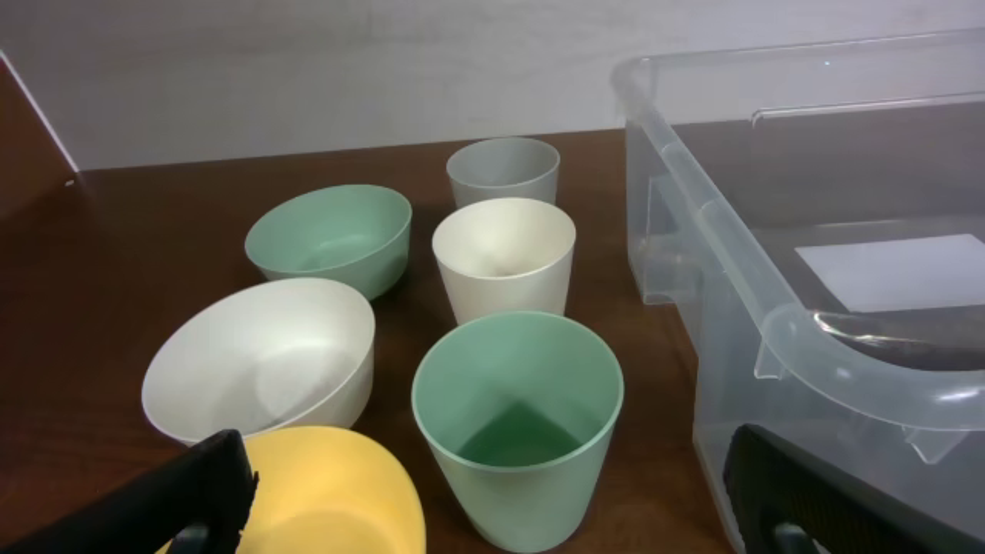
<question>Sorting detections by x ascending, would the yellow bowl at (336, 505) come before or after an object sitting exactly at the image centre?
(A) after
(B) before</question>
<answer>(B) before</answer>
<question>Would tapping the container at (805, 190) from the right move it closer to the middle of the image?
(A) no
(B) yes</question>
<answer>(B) yes</answer>
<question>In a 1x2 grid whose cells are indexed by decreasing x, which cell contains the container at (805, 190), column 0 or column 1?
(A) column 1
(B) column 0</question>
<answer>(B) column 0</answer>
